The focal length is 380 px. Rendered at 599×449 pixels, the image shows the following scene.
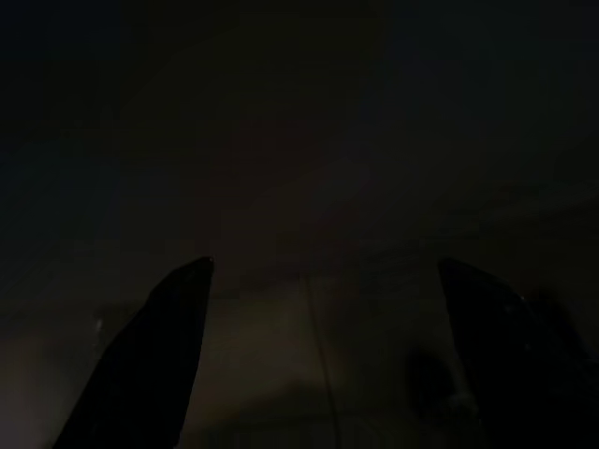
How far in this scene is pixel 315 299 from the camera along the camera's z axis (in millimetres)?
677

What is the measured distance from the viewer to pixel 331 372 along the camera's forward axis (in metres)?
0.66

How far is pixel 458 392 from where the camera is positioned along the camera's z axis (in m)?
0.60

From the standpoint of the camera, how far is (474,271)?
0.302ft

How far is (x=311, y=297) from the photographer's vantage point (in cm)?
67.9
